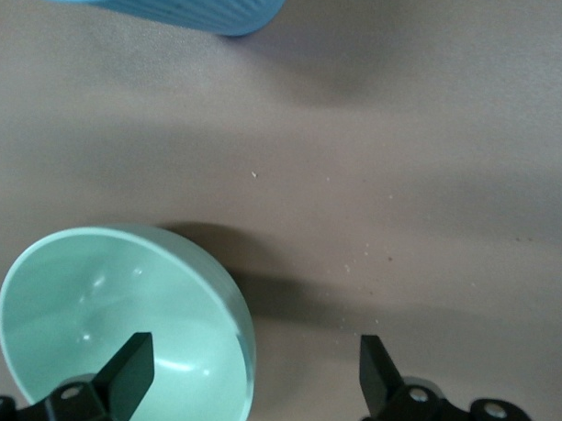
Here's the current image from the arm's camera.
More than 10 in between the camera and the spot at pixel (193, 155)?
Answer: Nope.
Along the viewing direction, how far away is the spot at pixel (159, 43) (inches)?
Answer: Around 7.1 in.
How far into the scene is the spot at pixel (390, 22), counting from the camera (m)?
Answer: Around 0.157 m.
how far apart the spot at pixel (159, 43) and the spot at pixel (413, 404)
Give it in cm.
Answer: Around 19.0 cm.
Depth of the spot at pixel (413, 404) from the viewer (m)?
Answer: Around 0.099 m.
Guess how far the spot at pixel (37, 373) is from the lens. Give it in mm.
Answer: Around 196 mm.
